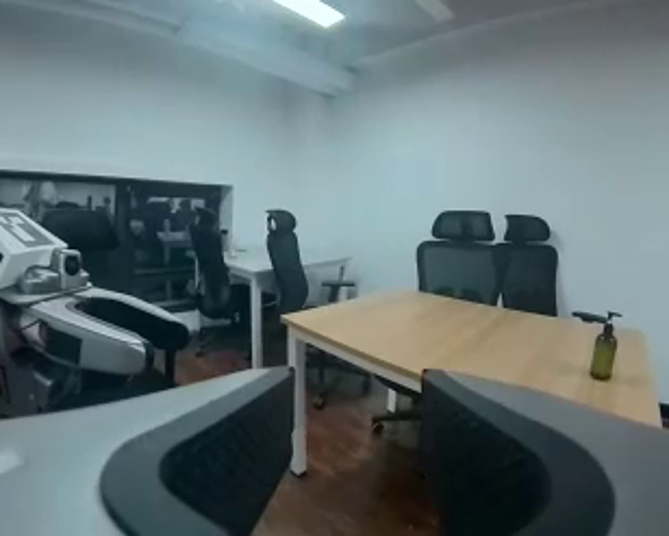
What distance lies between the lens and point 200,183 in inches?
96.33

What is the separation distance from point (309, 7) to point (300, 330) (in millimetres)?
1692

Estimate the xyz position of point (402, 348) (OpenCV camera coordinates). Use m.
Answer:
(0.187, 0.226, 0.901)

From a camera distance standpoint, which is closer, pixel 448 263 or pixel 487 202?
pixel 448 263

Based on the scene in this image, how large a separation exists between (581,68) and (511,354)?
5.276 ft

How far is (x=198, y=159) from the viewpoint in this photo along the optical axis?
7.865 ft

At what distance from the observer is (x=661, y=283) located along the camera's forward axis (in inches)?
47.19

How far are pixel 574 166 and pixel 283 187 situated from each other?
2.282 metres

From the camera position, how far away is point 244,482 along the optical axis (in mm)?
81

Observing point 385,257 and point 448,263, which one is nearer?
point 448,263

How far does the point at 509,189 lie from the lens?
1.706 meters

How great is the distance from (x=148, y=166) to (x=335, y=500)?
232.1cm

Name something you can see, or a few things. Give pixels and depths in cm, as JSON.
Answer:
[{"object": "bottle", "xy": [602, 348], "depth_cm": 63.9}]

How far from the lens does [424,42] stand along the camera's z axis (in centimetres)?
192.6

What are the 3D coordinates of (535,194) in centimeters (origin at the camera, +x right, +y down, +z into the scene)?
(111.6, -39.1, 160.3)

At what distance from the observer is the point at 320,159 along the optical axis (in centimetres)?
279.8

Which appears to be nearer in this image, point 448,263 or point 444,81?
point 448,263

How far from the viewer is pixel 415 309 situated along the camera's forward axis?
126.5cm
